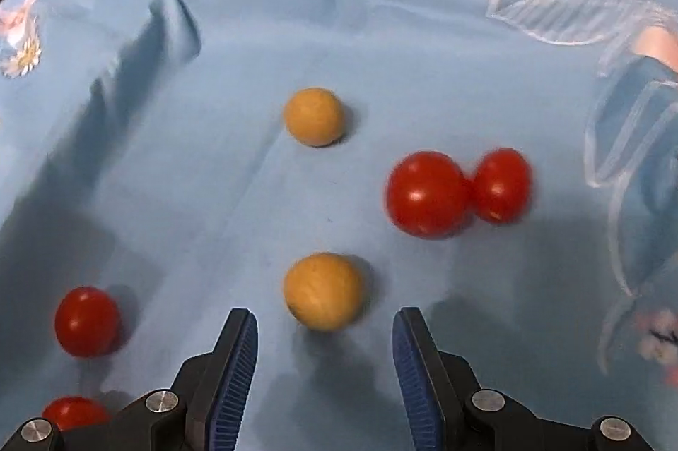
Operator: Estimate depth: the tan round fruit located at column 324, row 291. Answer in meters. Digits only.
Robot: 0.135
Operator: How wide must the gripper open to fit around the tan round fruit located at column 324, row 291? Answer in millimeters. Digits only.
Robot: 25
